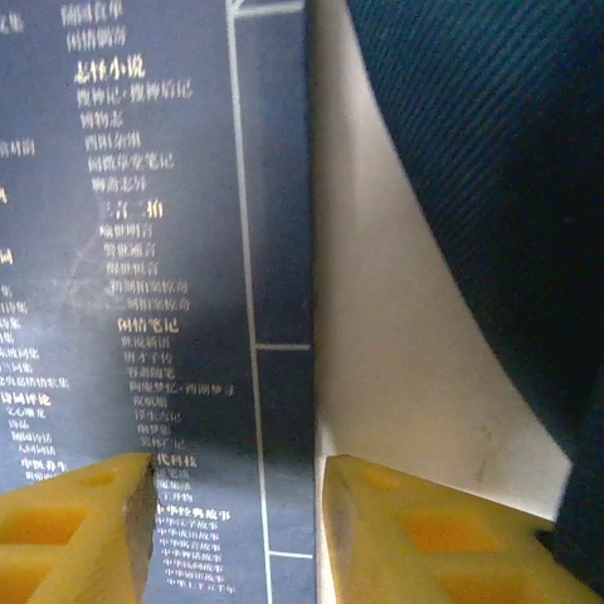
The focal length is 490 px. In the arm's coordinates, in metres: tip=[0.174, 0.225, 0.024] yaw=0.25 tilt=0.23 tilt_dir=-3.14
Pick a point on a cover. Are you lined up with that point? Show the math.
Cover: at (84, 251)
Going straight down, the gripper lands at: (242, 472)
Gap right in the image ≈ -0.027 m
Gap up in the image ≈ 0.043 m
Image right, in the arm's axes = (cos(yaw), sin(yaw)) = (cos(0.25), sin(0.25)) = (0.969, 0.247)
Image up, in the arm's axes = (-sin(yaw), cos(yaw)) = (-0.247, 0.969)
Move = gap right × image right + gap up × image up = -0.027 × (0.969, 0.247) + 0.043 × (-0.247, 0.969) = (-0.037, 0.035) m
New position = tip + move = (0.174, 0.225) + (-0.037, 0.035) = (0.137, 0.260) m
Length of the move = √((-0.037)² + 0.035²) = 0.051 m
Lined up (within 0.02 m)? 0.051 ≥ 0.02, so no
